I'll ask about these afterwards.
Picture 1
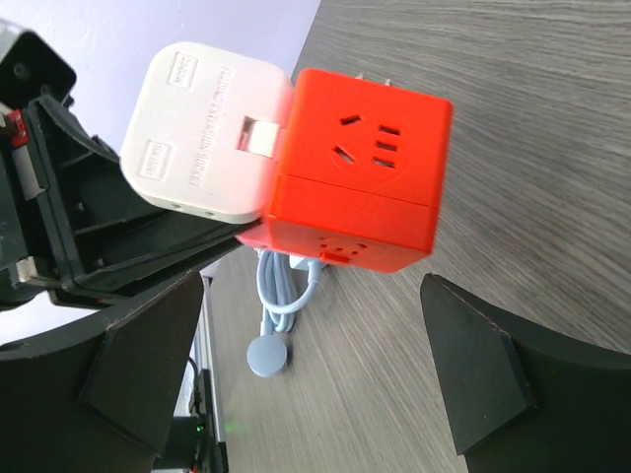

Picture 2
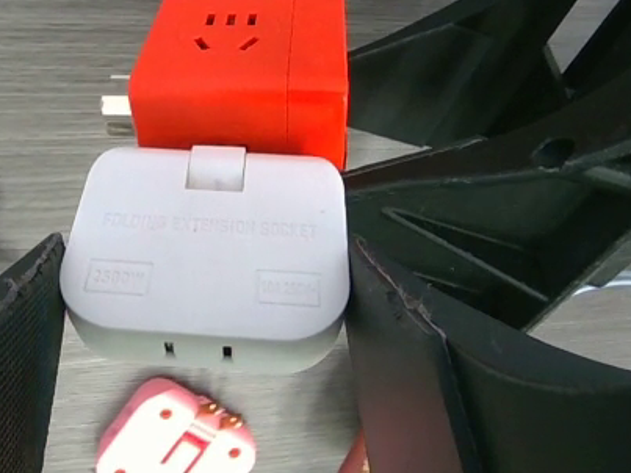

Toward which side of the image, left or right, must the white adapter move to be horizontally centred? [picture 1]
right

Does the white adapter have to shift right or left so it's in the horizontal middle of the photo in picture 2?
right

